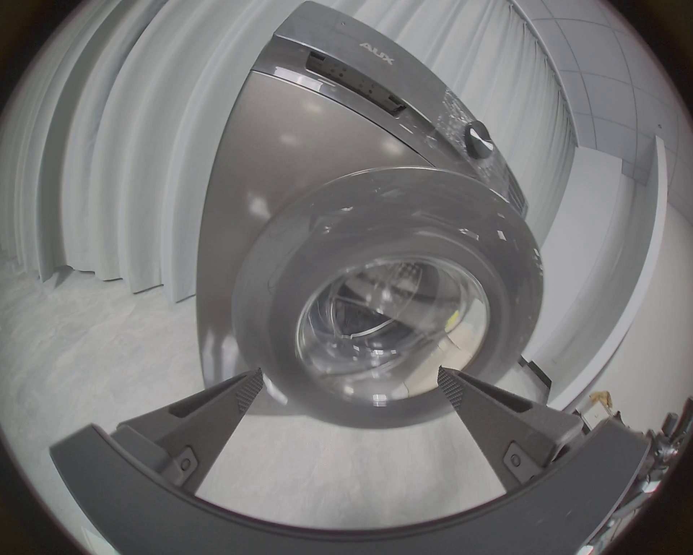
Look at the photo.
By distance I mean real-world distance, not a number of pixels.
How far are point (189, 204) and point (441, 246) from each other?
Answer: 74.2 centimeters
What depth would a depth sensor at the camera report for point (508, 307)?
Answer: 21.6 centimeters
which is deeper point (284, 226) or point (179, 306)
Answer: Point (179, 306)
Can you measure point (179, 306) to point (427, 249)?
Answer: 91.1 centimeters
